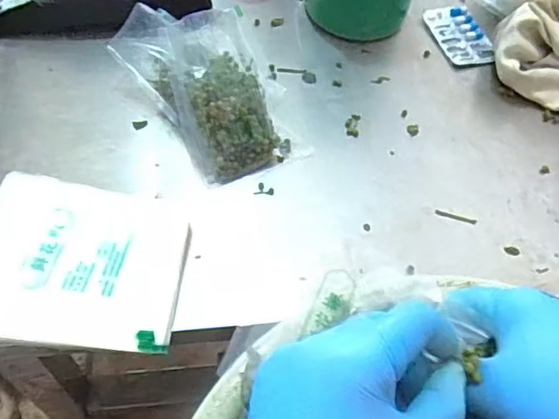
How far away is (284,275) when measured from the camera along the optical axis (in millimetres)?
407

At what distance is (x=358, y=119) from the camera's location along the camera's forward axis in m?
0.505

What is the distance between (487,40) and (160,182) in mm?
367

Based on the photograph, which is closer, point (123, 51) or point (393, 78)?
point (123, 51)

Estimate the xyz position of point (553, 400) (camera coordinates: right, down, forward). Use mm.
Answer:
(125, 87, 257)

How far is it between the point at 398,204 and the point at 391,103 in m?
0.119

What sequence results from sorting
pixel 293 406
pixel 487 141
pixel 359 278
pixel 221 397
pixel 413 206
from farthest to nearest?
1. pixel 487 141
2. pixel 413 206
3. pixel 359 278
4. pixel 221 397
5. pixel 293 406

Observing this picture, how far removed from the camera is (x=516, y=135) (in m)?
0.515

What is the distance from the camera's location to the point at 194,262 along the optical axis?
405 mm

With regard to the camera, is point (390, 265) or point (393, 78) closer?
point (390, 265)

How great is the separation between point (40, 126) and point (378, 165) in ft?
0.945

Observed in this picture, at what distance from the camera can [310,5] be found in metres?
0.574

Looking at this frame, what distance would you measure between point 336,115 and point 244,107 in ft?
0.338

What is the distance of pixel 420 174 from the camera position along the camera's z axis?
1.553 ft

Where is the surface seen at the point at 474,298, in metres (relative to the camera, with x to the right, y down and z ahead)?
(0.108, 0.049, 0.310)

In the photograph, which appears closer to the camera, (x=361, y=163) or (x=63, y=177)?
(x=63, y=177)

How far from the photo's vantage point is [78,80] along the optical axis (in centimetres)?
50.4

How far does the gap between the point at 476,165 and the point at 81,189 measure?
0.329m

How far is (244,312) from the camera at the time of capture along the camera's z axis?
386 mm

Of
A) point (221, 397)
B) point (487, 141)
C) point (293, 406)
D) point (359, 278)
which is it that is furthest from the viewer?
point (487, 141)

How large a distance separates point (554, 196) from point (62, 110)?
0.426 metres

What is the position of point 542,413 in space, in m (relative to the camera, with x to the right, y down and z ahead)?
(0.121, 0.094, 0.259)

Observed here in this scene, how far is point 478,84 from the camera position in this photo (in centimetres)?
54.7
